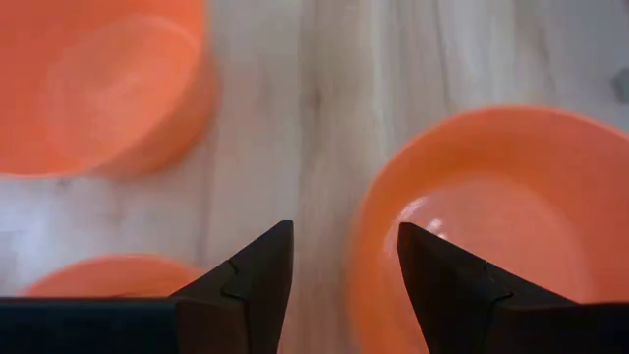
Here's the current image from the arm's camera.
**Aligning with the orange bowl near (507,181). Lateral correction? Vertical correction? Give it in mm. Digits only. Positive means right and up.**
(76, 5)

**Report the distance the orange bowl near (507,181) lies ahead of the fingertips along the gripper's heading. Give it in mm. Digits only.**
39

